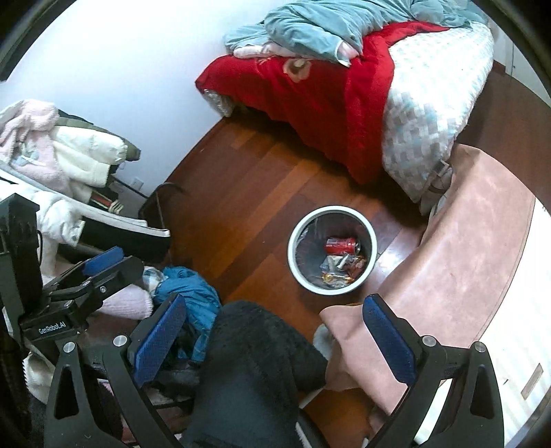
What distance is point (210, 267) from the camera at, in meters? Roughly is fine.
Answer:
1.05
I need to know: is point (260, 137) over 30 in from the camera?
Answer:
yes
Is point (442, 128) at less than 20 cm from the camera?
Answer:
no
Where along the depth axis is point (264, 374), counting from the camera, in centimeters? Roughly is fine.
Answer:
32
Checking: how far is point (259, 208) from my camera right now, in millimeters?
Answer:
1046
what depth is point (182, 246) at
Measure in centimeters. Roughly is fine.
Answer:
121
